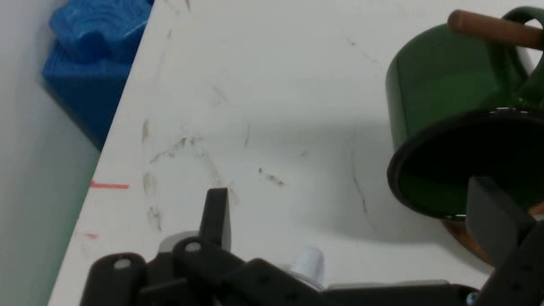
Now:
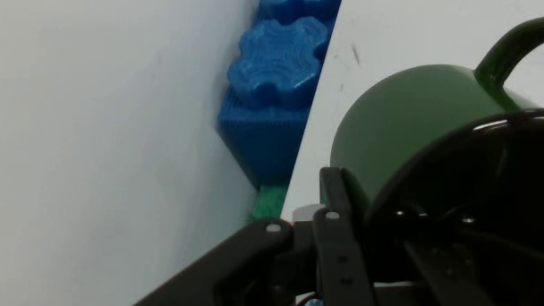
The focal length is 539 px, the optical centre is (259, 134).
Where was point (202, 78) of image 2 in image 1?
[20, 26]
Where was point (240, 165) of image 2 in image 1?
[80, 128]
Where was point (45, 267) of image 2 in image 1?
out of view
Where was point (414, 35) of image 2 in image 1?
out of view
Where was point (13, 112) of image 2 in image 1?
out of view
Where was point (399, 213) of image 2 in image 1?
moved
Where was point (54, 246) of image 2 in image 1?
out of view
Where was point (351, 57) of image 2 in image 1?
[181, 1]
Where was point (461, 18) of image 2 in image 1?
out of view
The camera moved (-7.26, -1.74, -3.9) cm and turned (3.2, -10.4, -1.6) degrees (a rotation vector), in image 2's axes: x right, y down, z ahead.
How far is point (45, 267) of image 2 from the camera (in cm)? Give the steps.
Match in image 1: out of view, so can't triangulate
Depth by eye ~ 44.6 cm
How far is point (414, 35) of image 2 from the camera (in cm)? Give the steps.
Match in image 1: out of view, so can't triangulate
Depth by eye ~ 56.3 cm
